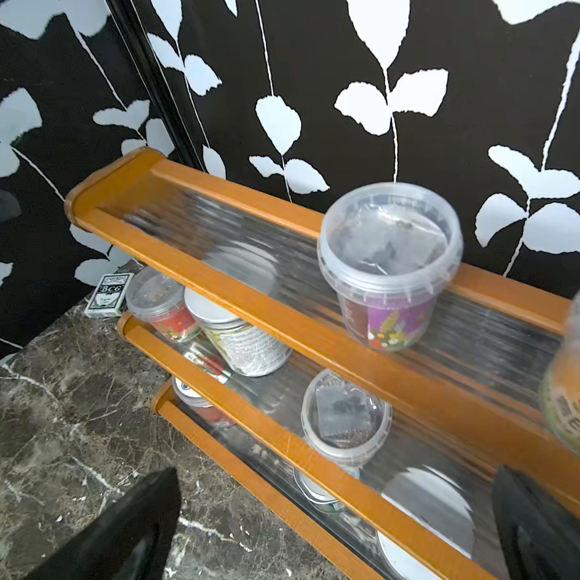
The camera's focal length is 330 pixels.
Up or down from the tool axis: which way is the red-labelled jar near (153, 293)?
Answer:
It's down in the gripper's frame.
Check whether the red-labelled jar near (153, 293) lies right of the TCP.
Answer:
no
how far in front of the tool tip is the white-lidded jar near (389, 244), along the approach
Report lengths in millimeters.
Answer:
92 millimetres more.
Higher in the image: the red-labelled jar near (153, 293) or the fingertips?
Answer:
In the image, the red-labelled jar near (153, 293) appears higher than the fingertips.
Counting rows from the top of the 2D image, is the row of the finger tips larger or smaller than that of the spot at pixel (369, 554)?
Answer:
The row number is smaller for the finger tips.
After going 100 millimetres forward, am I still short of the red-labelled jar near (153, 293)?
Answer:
yes
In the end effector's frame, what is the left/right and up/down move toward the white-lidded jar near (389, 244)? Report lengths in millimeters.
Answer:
Move 27 millimetres right and 38 millimetres up.
